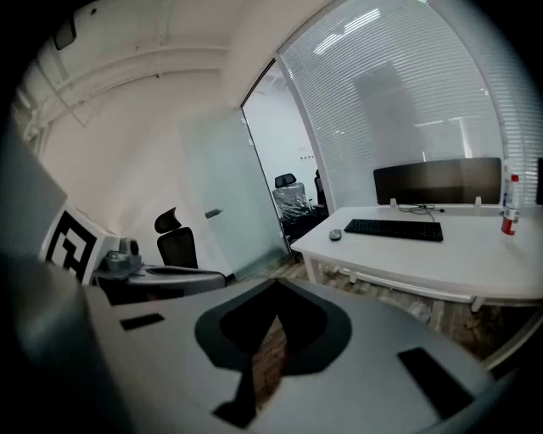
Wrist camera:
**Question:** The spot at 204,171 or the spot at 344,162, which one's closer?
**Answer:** the spot at 344,162

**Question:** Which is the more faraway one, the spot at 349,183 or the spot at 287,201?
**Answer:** the spot at 287,201

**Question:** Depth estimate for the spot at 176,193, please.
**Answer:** ~4.3 feet

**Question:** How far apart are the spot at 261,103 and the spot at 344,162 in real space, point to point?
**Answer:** ~7.6 feet

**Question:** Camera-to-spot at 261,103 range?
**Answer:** ~6.7 feet

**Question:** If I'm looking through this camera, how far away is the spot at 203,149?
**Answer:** ~4.6 feet

